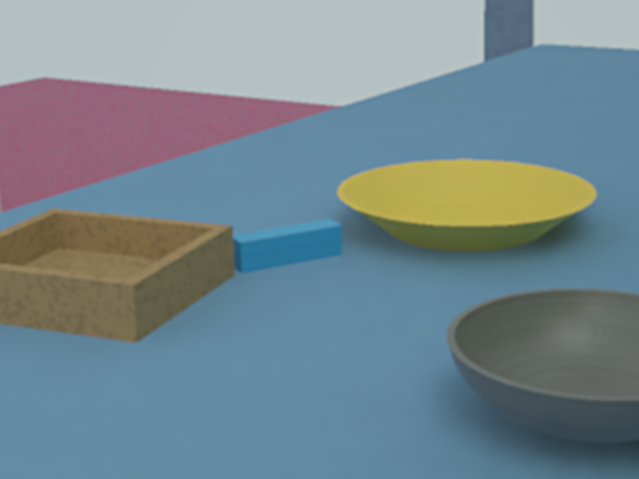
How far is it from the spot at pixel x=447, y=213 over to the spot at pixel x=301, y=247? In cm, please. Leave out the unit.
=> 11.8
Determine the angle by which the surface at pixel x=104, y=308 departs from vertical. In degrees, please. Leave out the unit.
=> 0
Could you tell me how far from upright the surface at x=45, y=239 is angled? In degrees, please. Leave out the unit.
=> 0
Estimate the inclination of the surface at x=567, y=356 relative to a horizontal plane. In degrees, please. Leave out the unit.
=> 32
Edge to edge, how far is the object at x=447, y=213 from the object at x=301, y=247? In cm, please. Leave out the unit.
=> 1.3
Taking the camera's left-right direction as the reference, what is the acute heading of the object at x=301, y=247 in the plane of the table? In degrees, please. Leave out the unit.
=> 27
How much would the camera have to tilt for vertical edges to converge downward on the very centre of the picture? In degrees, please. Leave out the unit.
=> 73
